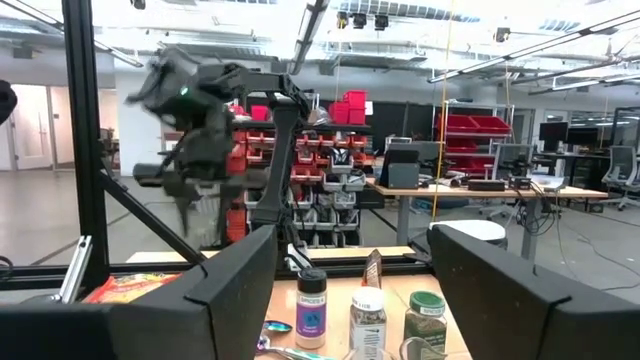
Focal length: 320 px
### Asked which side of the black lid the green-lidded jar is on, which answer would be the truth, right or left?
right

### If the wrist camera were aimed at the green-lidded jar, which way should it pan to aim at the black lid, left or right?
left

